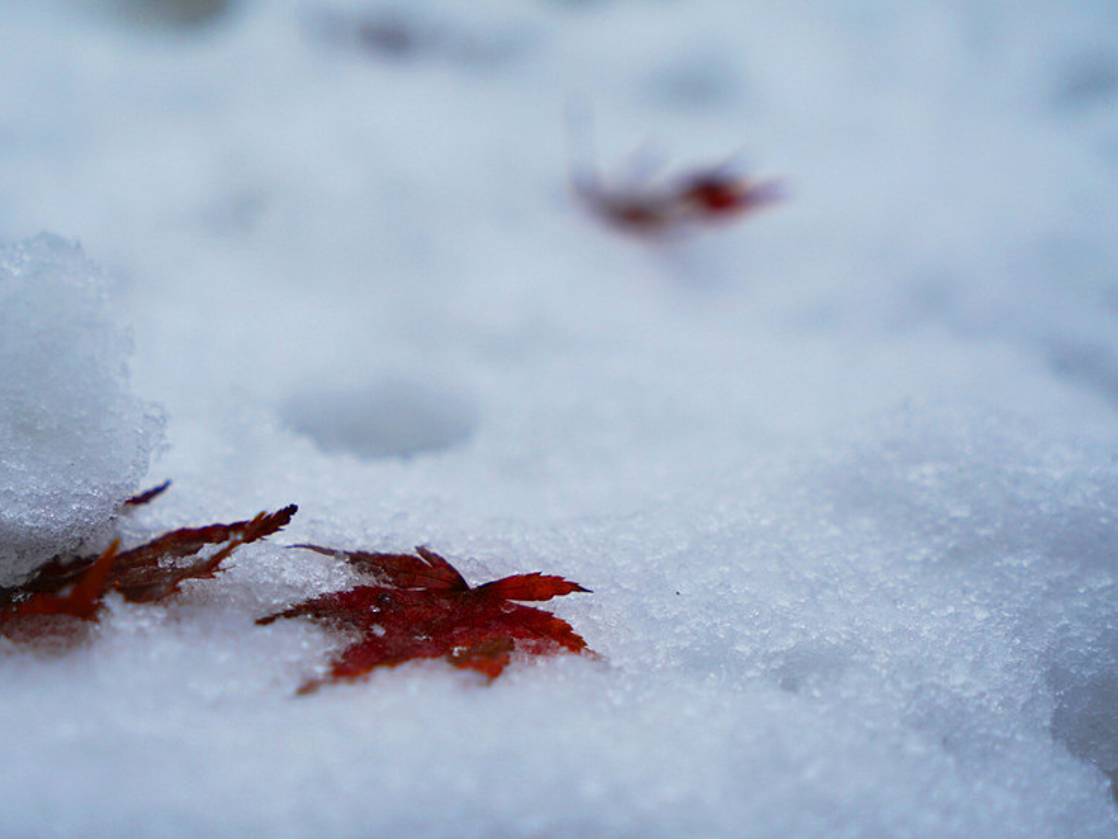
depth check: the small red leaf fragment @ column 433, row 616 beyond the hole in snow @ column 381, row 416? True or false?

false

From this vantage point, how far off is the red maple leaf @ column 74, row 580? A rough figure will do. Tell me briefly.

Around 154 millimetres.

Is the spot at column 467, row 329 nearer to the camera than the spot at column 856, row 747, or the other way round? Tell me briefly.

the spot at column 856, row 747

